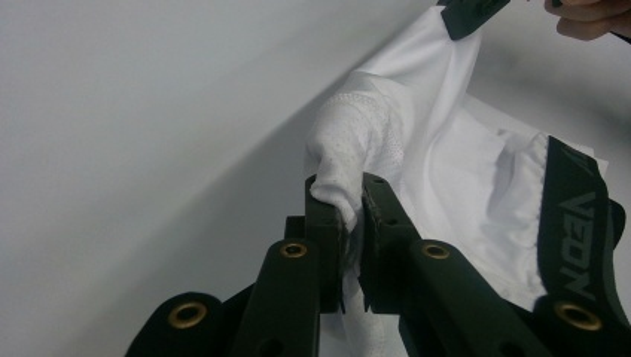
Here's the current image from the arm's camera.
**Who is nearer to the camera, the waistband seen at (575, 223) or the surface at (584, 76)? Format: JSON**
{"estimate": "waistband seen at (575, 223)"}

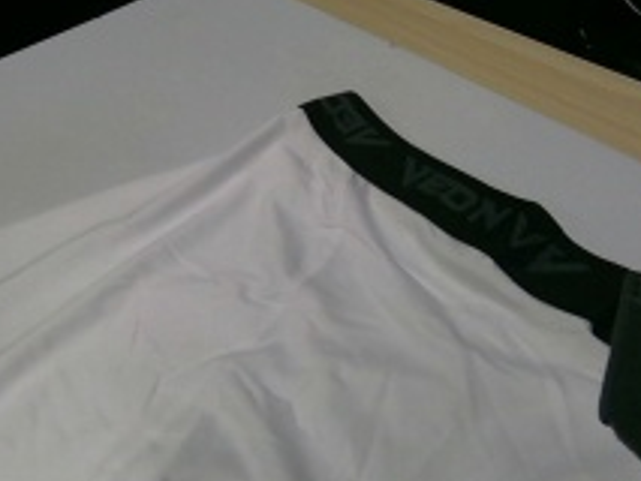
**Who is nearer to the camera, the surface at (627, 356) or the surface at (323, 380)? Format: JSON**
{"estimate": "surface at (627, 356)"}

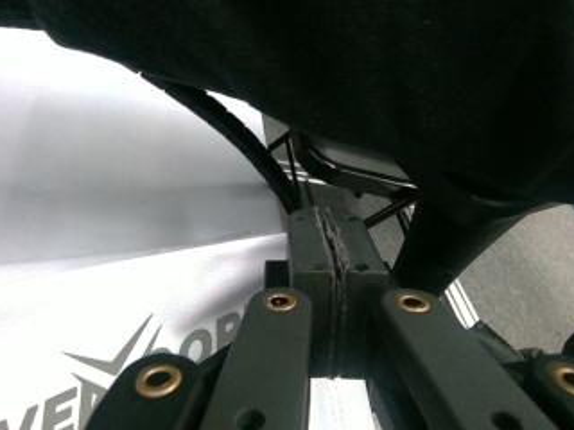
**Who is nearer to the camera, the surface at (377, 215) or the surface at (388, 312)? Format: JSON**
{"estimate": "surface at (388, 312)"}

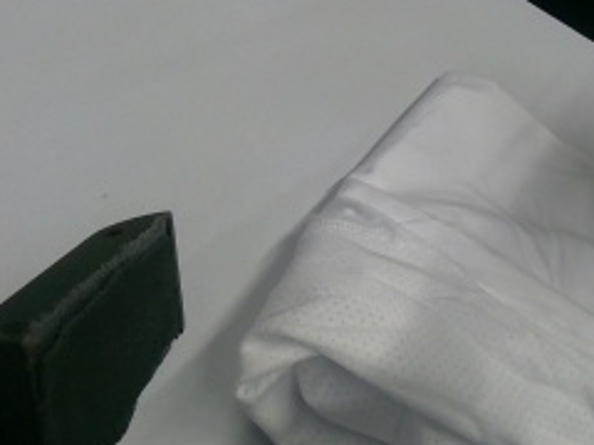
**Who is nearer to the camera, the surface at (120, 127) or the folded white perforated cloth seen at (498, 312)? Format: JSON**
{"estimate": "folded white perforated cloth seen at (498, 312)"}

